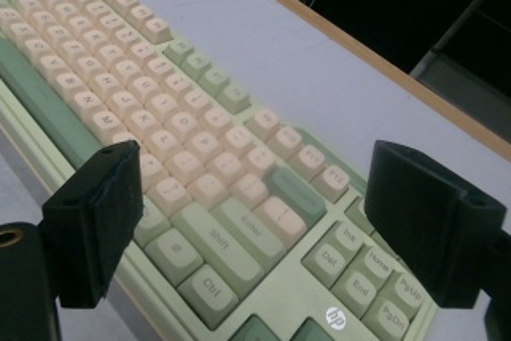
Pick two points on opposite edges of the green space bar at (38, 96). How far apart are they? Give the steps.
Real size ≈ 1.7 cm
Opposite edges: (25, 109), (49, 88)
Size in pixels = √((49 − 25)² + (109 − 88)²) = 32 px
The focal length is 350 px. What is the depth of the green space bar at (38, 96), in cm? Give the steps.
Depth = focal length × real size / size in pixels = 350 × 1.7 / 32 = 18.6 cm
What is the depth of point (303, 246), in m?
0.18
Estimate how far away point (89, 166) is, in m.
0.08
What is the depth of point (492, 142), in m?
0.42
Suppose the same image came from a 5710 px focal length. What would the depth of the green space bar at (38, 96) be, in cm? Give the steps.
Depth = focal length × real size / size in pixels = 5710 × 1.7 / 32 = 303.3 cm
